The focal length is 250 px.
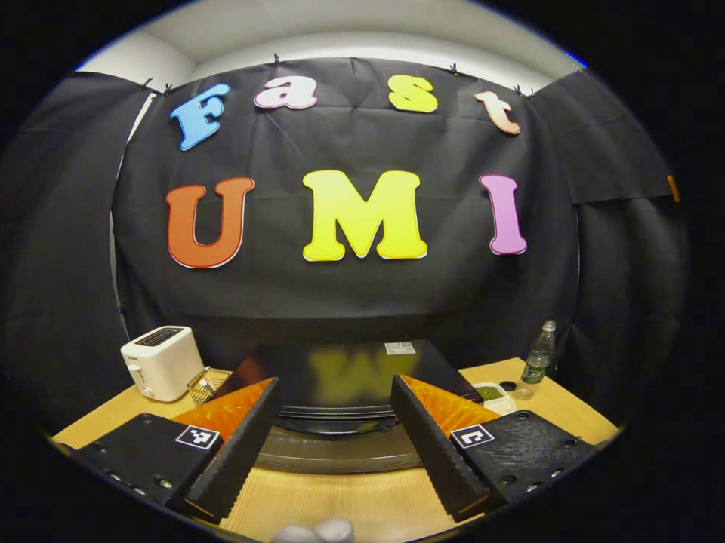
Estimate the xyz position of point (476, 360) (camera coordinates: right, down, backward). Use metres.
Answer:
(0.389, 0.331, -0.688)

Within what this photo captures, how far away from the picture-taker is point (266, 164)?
61.3cm

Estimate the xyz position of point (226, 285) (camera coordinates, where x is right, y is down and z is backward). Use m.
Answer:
(-0.373, 0.042, -0.586)

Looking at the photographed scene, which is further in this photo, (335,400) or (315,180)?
(315,180)

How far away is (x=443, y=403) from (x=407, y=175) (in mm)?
692

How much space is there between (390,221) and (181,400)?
0.762 meters

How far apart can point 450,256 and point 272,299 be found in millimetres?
506

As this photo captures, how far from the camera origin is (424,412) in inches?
3.68

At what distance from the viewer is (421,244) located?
2.137 feet

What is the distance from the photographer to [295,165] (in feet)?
2.049

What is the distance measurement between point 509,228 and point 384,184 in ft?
1.392

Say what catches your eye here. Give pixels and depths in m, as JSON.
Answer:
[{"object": "oven", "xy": [342, 393], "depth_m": 0.254}, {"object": "door handle", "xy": [335, 427], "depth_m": 0.195}]

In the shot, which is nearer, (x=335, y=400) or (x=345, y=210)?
(x=335, y=400)

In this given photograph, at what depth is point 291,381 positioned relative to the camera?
0.277m

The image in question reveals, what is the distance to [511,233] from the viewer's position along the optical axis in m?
0.658

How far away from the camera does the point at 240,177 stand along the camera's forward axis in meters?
0.605

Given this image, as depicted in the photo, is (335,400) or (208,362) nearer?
(335,400)

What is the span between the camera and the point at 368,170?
25.66 inches
